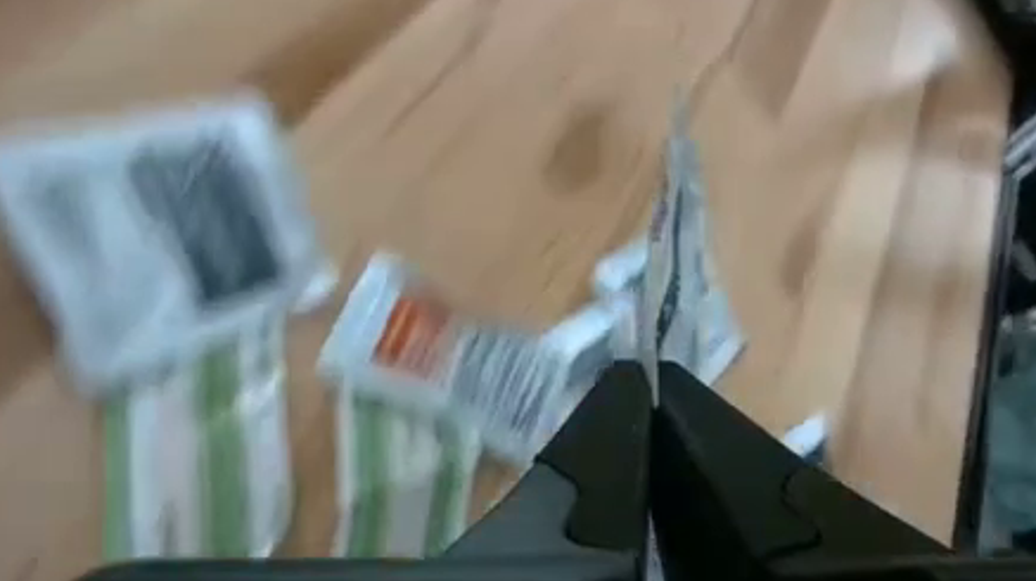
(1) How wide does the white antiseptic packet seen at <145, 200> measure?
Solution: 6 cm
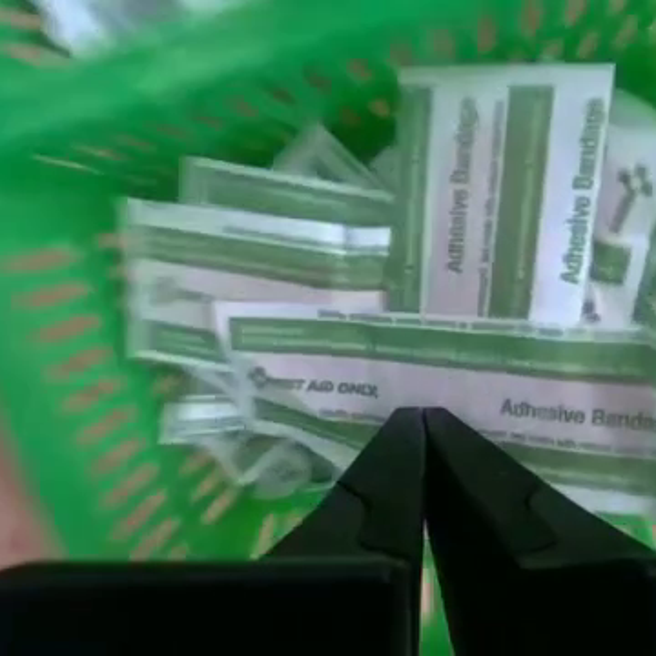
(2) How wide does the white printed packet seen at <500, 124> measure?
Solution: 3 cm
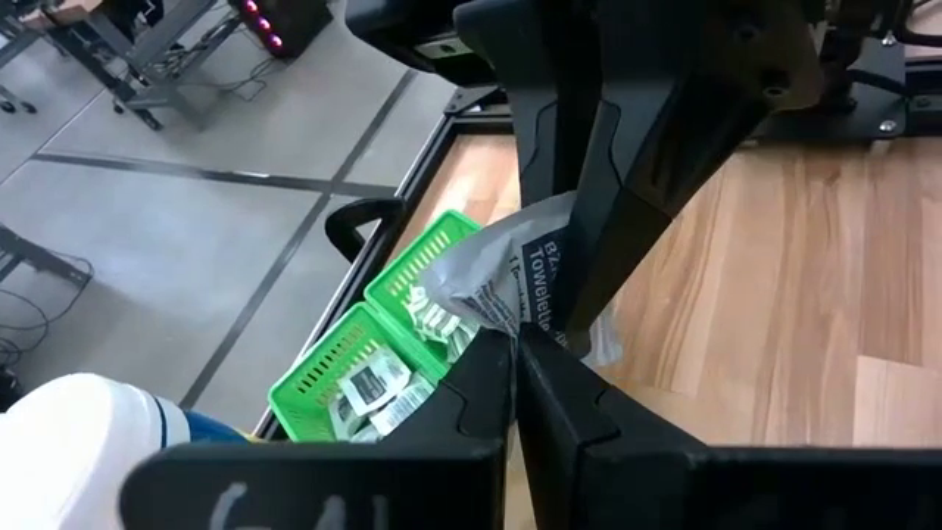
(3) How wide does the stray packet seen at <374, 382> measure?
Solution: 5 cm
